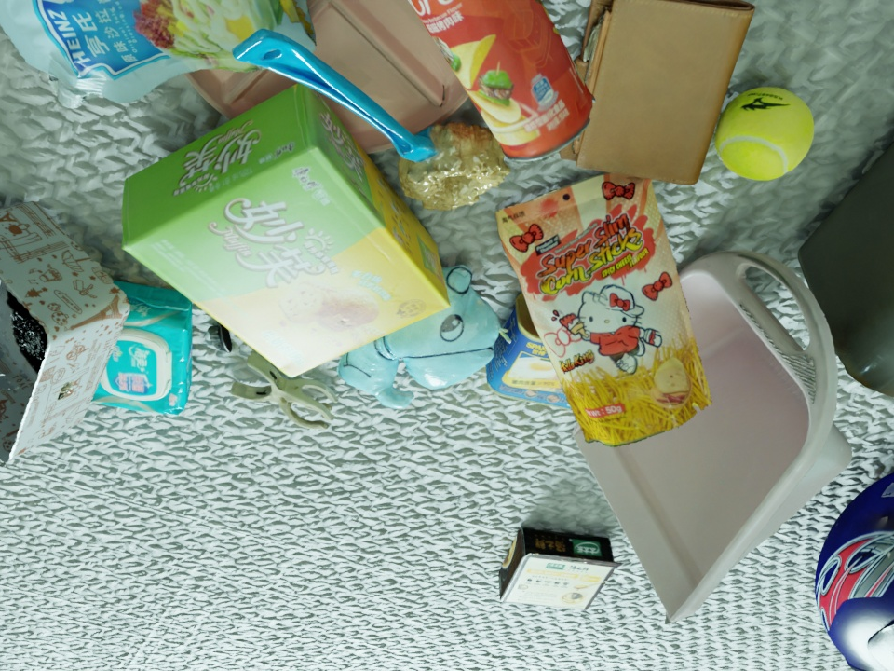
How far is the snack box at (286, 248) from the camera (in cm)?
64.1
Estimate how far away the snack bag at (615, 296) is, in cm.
68.3
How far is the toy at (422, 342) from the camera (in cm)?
75.4
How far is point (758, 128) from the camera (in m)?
0.578
